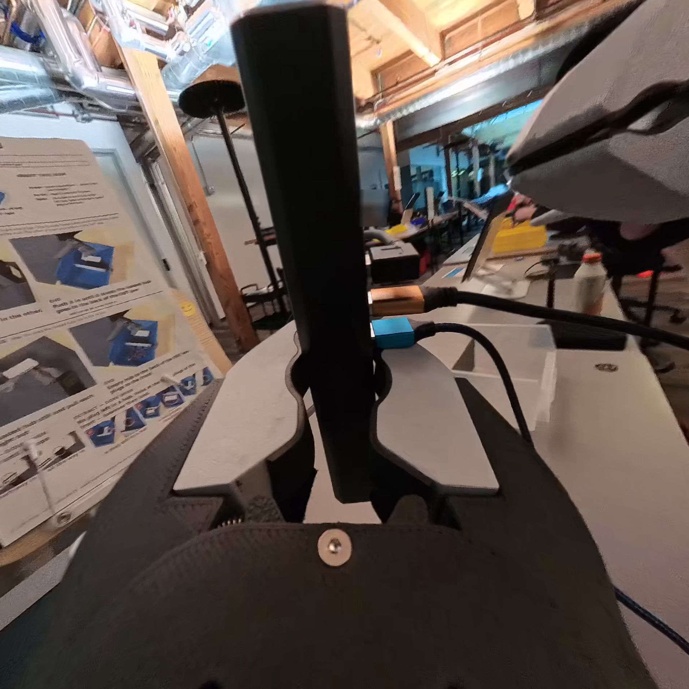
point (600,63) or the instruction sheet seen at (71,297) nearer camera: Point (600,63)
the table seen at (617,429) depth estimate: 17.1 inches
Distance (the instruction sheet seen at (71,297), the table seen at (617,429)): 30.9 inches
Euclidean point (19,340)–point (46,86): 142.5 inches
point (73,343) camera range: 14.6 inches
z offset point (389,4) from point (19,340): 114.7 inches
